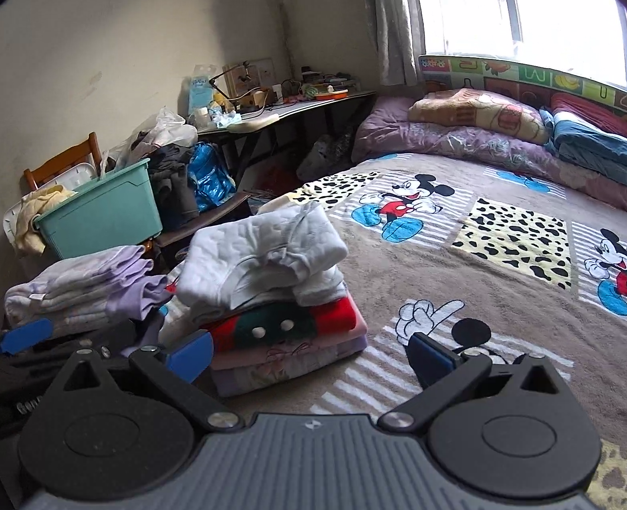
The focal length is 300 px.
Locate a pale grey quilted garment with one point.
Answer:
(258, 257)

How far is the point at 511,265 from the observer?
1.602 feet

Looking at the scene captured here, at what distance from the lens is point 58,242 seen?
29.48 inches

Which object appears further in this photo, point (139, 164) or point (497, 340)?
point (139, 164)

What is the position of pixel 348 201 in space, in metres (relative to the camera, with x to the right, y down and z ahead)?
(0.094, -0.145, 0.796)

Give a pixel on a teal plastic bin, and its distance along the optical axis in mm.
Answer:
(102,213), 857 mm

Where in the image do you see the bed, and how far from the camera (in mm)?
[454, 273], 500 mm

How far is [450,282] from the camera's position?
0.485 meters

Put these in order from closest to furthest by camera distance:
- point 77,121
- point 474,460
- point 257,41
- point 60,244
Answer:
point 474,460 → point 60,244 → point 77,121 → point 257,41

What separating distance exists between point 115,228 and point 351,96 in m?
1.247

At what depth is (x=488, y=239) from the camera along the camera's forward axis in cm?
56.4

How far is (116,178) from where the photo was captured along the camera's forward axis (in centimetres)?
85.3

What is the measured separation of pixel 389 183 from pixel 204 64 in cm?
127.9

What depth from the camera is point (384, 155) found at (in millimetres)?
1136

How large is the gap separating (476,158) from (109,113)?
63.00 inches

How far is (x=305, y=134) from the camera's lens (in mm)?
1943

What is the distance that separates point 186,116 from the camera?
53.59 inches

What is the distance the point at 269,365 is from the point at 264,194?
4.680 feet

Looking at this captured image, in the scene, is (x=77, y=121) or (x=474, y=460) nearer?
(x=474, y=460)

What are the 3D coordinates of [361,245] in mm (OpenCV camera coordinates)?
(100, -19, 616)
